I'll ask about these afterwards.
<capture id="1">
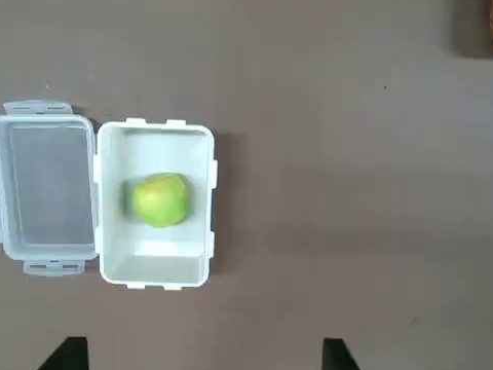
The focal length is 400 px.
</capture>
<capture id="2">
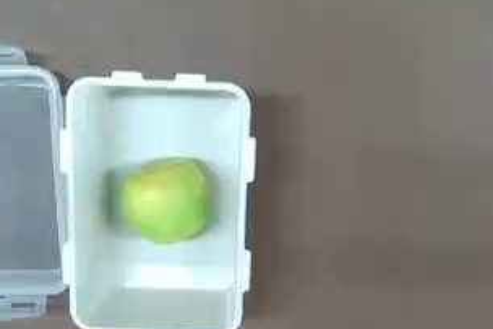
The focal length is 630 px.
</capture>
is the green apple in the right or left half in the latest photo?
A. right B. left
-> B.
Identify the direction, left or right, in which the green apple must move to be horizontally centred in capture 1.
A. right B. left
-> A.
